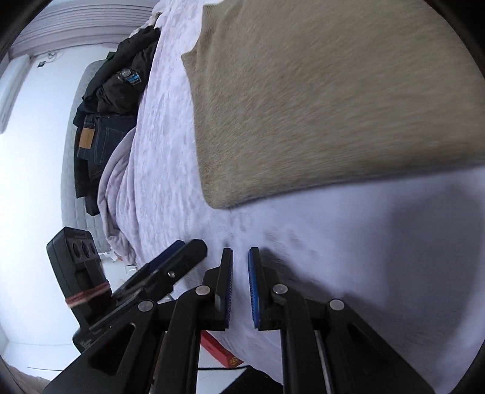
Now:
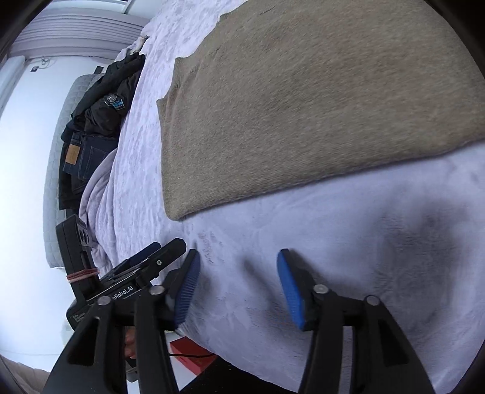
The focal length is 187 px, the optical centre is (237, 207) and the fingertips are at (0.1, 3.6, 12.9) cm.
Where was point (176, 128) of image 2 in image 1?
[217, 73]
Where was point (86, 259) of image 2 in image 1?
[86, 277]
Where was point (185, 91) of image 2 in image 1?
[227, 30]
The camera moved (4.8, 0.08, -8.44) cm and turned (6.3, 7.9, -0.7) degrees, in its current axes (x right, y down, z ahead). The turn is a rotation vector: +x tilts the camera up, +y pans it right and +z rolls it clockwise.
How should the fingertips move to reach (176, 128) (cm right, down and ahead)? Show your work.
Match in image 1: (217, 73)
Lens distortion: too large to triangulate
Depth ~ 24.7 cm
Right of the camera ~ -9.0 cm
Down from the camera ~ -11.6 cm
Offset = (right, down, depth) - fingertips = (-9.0, -11.6, 24.7) - (0.1, 3.6, 12.9) = (-9.1, -15.2, 11.8) cm
Would closing now pinch that exact spot? no
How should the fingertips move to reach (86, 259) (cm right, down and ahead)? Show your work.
Match in image 1: (86, 277)
Lens distortion: significant, but it mostly cancels in the depth
Corrected for the turn = (86, 277) rotated by (-6.3, -7.9, 0.7) degrees = (26, 311)
Parallax in x = 26 - 86 = -60 px
Pixels from centre = 26 - 237 = -211 px
Depth = (focal length * move right - pixels from centre * move ahead) / parallax = (187 * 4.8 - (-211) * (-8.44)) / (-60) = (897.6 - 1780.84) / (-60) = -883.24 / (-60) = 14.7 cm
Right of the camera ~ -16.4 cm
Down from the camera ~ 5.7 cm
Offset = (right, down, depth) - fingertips = (-16.4, 5.7, 14.7) - (0.1, 3.6, 12.9) = (-16.5, 2.1, 1.8) cm
Would closing now pinch that exact spot? no
